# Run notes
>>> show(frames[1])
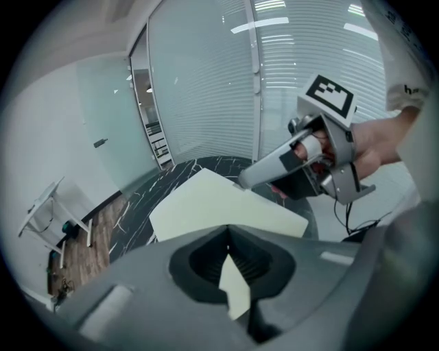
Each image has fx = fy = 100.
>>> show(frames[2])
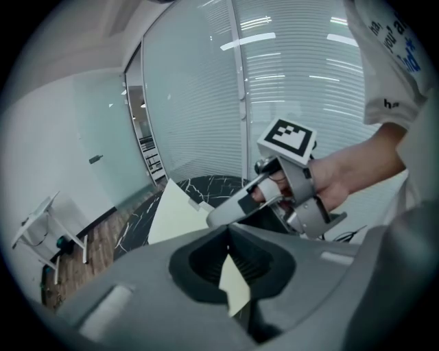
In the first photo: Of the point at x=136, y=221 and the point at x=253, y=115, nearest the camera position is the point at x=136, y=221.
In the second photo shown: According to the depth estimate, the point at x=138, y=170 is one hundred sixty centimetres from the camera.
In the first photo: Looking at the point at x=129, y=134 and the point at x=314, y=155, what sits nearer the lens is the point at x=314, y=155.
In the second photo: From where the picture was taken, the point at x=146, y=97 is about eighty centimetres away.
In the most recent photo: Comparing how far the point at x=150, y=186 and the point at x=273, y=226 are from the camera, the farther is the point at x=150, y=186.
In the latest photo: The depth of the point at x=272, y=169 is twelve centimetres.
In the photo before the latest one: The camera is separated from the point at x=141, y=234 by twenty-seven centimetres.
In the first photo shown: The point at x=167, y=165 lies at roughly two hundred nineteen centimetres from the camera.
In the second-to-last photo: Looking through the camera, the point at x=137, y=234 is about twenty-six centimetres away.
